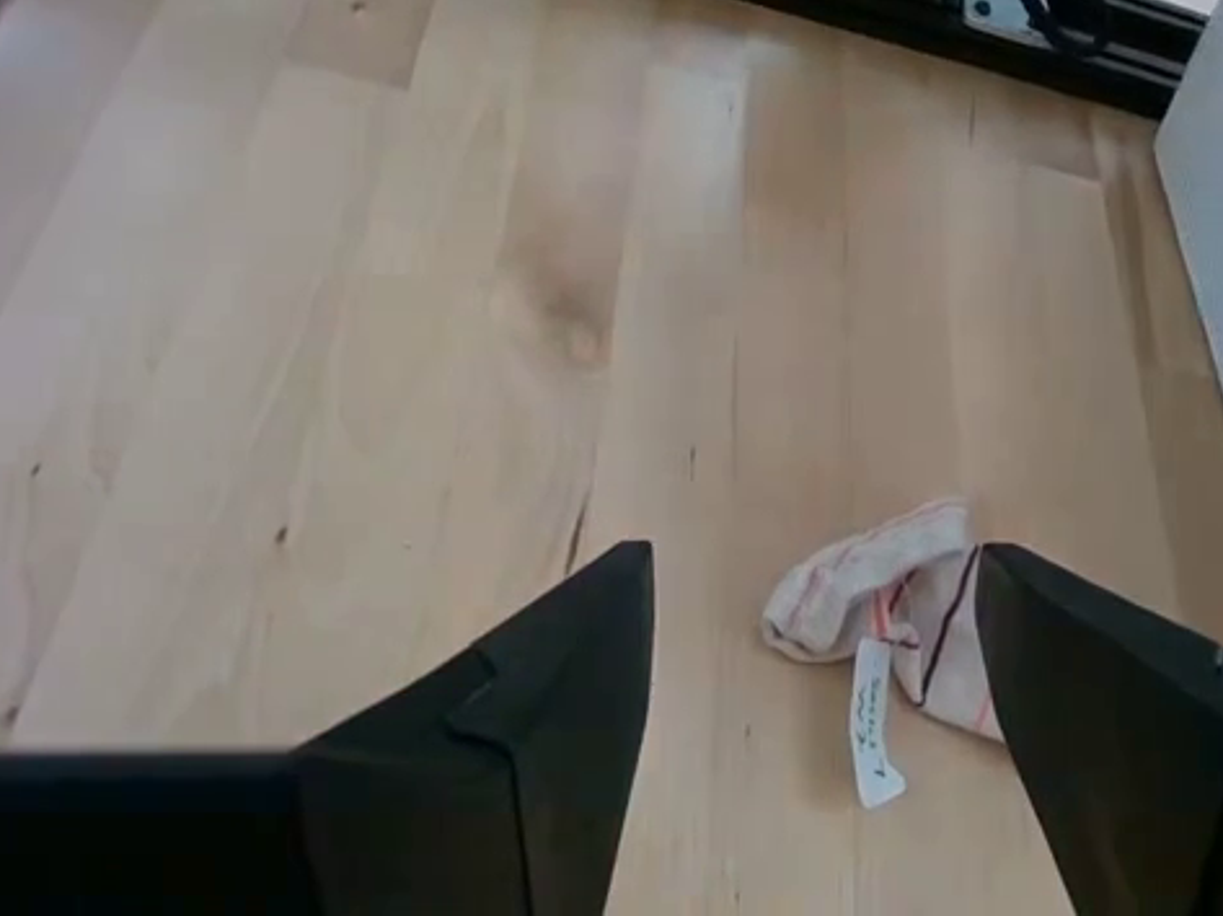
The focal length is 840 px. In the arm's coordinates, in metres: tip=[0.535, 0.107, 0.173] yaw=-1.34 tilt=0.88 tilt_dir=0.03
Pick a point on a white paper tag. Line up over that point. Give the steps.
White paper tag: at (882, 782)
Going straight down, the gripper lands at: (639, 773)
Offset right in the picture ≈ 0.082 m
Offset up in the picture ≈ 0.000 m
Picture right, in the arm's axes = (cos(yaw), sin(yaw)) = (cos(-1.34), sin(-1.34)) = (0.229, -0.973)
Picture up, in the arm's axes = (-sin(yaw), cos(yaw)) = (0.973, 0.229)
Move = offset right * picture right + offset up * picture up = 0.082 * (0.229, -0.973) + 0.000 * (0.973, 0.229) = (0.019, -0.080) m
Target = tip + move = (0.535, 0.107) + (0.019, -0.080) = (0.554, 0.027) m
Distance to move = sqrt(0.019^2 + (-0.080)^2) = 0.082 m
Lined up already (within 0.02 m)? 0.082 >= 0.02, so no
